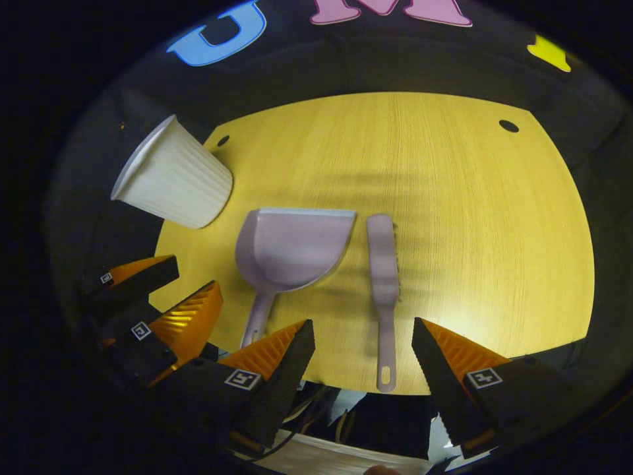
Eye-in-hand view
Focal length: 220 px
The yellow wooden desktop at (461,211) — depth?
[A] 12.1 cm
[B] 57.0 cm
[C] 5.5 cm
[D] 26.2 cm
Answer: [D] 26.2 cm
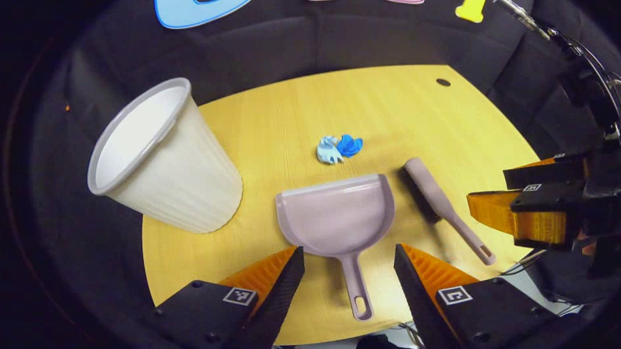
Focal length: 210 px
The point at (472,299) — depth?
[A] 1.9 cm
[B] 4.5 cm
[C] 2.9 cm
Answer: [B] 4.5 cm
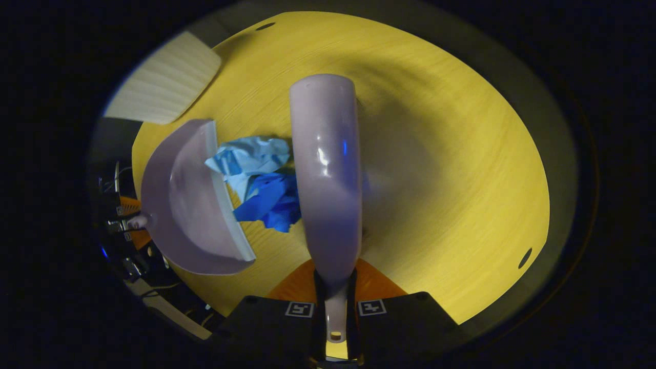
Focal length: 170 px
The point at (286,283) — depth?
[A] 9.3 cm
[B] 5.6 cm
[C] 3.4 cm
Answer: [A] 9.3 cm
